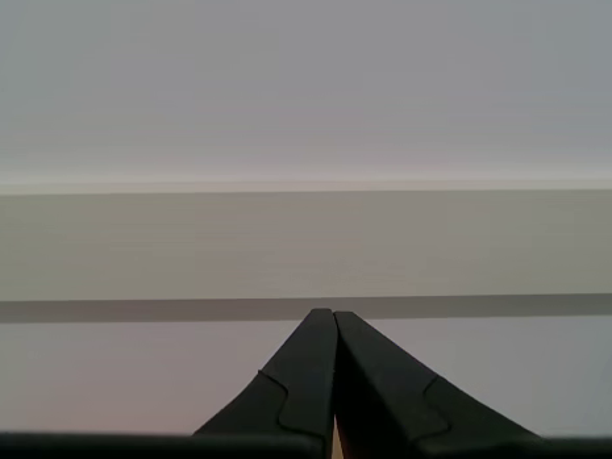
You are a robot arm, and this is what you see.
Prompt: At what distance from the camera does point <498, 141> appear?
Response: 0.295 meters

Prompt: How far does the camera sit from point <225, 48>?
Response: 0.264 meters

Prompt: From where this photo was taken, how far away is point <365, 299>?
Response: 0.292 meters

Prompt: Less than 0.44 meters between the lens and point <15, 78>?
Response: yes

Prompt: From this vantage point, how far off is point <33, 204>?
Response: 0.255 meters

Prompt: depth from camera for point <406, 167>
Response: 0.288 meters

